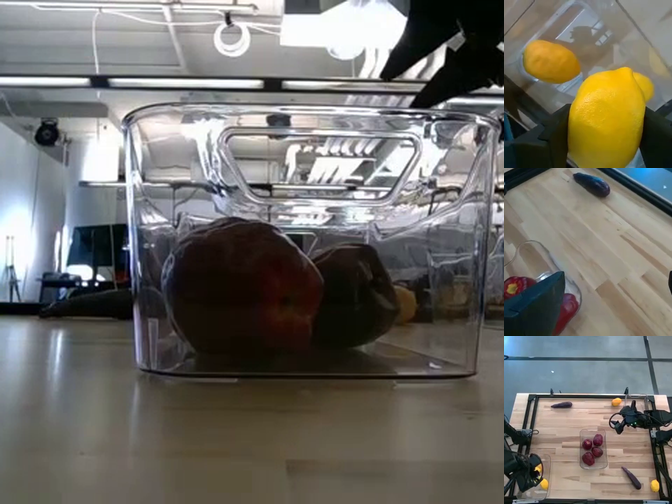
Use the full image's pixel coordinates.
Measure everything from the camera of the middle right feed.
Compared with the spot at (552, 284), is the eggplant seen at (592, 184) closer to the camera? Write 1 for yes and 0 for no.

0

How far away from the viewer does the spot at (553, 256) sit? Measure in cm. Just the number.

41.9

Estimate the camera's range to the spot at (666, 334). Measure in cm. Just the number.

28.8

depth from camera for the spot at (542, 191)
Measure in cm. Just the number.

56.1

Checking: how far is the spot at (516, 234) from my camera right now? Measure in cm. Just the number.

47.9

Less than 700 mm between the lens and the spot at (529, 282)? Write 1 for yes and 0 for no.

1

